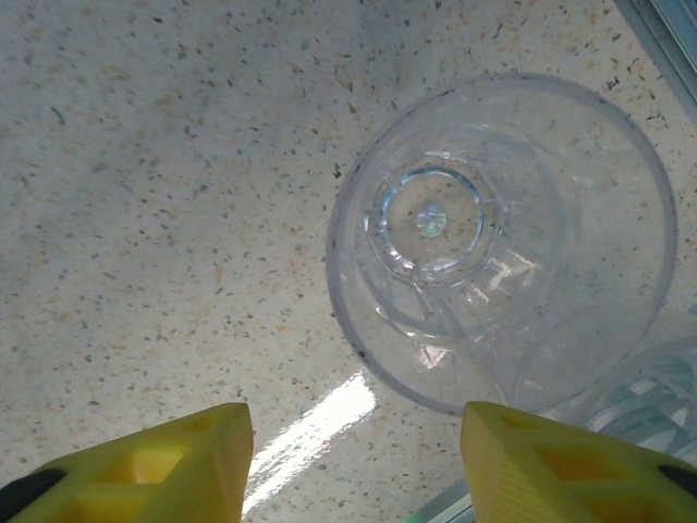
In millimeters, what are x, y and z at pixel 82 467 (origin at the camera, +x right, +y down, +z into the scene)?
(-41, 31, 64)

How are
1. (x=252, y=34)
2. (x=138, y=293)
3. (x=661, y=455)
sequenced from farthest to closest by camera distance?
(x=138, y=293) > (x=252, y=34) > (x=661, y=455)

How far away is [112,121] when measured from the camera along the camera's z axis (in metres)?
0.179

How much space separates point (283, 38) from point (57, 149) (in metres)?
0.108

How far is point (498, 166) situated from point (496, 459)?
13.9 cm

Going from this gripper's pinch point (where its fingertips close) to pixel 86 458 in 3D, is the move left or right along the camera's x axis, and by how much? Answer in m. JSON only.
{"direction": "left", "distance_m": 0.044}

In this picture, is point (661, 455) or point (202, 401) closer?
point (661, 455)

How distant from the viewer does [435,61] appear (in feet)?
0.573

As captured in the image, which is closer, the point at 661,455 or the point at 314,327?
the point at 661,455

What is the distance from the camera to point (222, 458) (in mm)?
75

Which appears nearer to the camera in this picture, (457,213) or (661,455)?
(661,455)

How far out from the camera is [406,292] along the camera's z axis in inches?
7.62

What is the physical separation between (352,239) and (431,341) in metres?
0.060

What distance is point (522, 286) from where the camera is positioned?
0.192m

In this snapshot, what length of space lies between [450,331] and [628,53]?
0.138 m

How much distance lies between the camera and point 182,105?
17.7 cm

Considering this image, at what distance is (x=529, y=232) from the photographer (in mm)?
188

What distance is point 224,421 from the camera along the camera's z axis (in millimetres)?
80

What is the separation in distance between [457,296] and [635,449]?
127mm

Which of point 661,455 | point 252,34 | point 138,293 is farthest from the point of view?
point 138,293

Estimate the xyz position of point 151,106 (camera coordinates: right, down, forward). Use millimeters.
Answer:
(-83, -67, 177)

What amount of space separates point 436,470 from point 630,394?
101mm

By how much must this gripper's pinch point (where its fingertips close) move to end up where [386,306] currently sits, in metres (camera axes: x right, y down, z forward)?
(0.015, -0.016, 0.101)

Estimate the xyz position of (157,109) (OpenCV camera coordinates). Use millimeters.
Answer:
(-81, -66, 178)

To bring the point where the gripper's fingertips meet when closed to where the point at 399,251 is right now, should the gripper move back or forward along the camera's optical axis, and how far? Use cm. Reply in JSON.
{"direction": "forward", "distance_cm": 9.7}

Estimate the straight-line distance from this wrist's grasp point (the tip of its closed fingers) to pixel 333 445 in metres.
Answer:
0.129

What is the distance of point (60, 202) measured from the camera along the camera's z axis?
0.608ft
